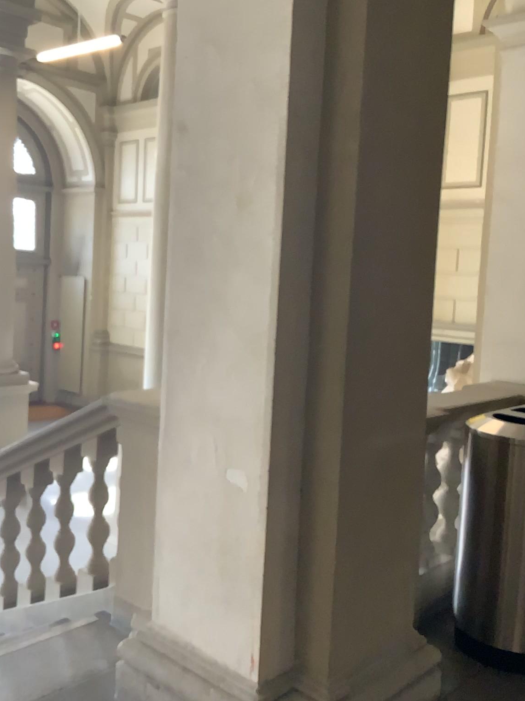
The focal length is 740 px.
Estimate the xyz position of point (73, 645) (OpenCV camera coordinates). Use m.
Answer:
(-0.78, 1.22, 3.13)

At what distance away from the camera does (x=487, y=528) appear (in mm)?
3188

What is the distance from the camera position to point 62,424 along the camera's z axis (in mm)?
3683

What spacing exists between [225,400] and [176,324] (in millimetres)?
342

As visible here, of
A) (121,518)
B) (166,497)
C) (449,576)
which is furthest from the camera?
(449,576)

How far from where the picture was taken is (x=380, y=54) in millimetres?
2370

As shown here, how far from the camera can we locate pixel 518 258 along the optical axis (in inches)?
177

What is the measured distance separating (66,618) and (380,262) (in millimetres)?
2157

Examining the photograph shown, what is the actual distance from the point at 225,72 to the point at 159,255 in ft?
2.23

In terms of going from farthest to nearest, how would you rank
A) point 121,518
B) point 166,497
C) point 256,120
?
point 121,518, point 166,497, point 256,120

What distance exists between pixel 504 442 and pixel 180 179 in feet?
5.61

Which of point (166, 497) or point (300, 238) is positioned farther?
point (166, 497)

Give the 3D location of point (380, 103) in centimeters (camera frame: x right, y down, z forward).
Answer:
(39, -81, 240)

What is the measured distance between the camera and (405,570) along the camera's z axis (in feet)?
9.10

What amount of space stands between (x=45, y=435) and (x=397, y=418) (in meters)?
1.92

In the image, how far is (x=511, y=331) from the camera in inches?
179

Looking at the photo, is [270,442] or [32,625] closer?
[270,442]

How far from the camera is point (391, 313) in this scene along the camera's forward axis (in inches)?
102

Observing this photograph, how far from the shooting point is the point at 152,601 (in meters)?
2.81

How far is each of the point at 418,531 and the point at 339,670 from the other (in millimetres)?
640

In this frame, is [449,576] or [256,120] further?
[449,576]

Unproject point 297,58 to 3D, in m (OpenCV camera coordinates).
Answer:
(0.11, -0.94, 2.33)

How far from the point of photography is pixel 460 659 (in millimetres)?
3273
